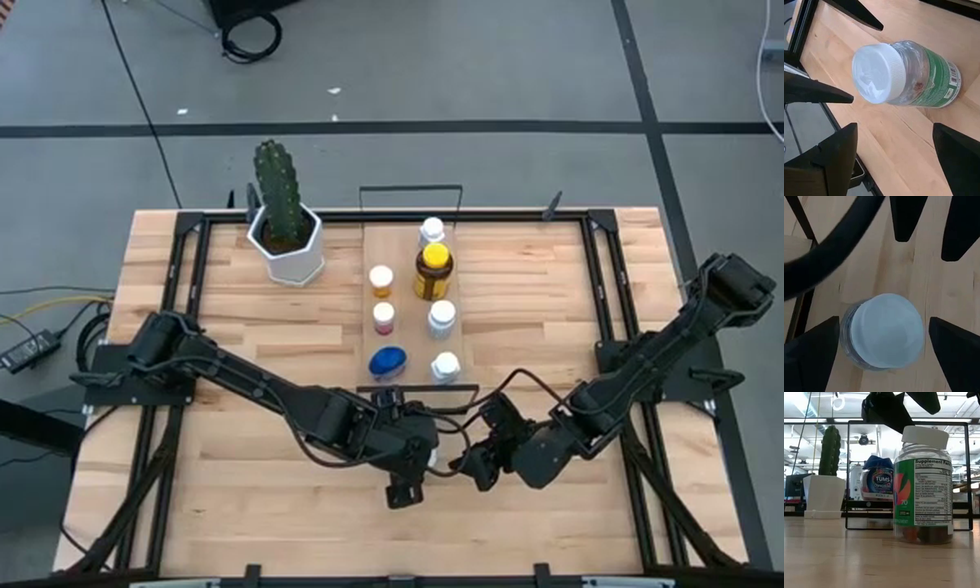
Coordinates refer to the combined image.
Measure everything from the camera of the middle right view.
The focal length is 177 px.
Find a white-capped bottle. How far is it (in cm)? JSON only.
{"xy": [883, 339], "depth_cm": 11.4}
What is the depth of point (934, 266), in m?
0.262
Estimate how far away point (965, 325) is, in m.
0.244
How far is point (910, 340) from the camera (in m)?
0.118
